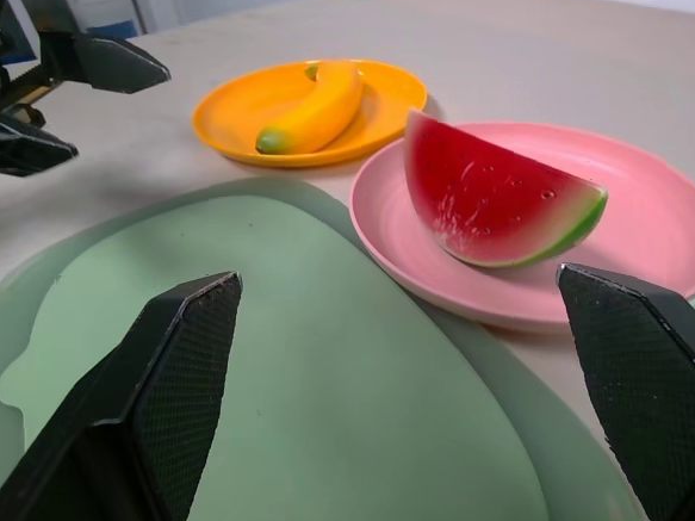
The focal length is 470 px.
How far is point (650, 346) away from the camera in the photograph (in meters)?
0.071

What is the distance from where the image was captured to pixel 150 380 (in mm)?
63

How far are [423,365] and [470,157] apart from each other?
0.344 feet

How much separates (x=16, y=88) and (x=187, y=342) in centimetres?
25.7

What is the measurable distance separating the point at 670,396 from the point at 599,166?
0.859ft

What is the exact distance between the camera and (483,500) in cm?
15.8

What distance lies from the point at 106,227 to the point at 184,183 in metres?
0.063

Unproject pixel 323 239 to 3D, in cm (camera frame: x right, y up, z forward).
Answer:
(-1.4, 1.2, 27.4)

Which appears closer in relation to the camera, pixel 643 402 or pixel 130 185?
pixel 643 402

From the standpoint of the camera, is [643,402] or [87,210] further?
[87,210]

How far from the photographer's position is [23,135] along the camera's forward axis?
188 mm

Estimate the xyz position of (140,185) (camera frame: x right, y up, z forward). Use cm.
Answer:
(-15.1, 5.5, 34.4)

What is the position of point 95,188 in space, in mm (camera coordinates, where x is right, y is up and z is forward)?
(-186, 53, 347)

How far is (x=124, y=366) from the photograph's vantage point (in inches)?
2.57

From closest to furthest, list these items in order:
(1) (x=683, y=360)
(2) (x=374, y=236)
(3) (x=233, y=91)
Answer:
(1) (x=683, y=360) → (2) (x=374, y=236) → (3) (x=233, y=91)

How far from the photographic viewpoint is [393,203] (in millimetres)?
286

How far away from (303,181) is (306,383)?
0.161 meters

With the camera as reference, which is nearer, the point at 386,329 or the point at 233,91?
the point at 386,329

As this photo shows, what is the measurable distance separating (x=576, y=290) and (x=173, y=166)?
331 millimetres

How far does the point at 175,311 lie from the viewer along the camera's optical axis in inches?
3.00

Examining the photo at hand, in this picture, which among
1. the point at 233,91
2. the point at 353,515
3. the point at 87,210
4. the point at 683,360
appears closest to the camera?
the point at 683,360

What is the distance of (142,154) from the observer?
1.256 ft

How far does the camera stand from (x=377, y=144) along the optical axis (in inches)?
13.19
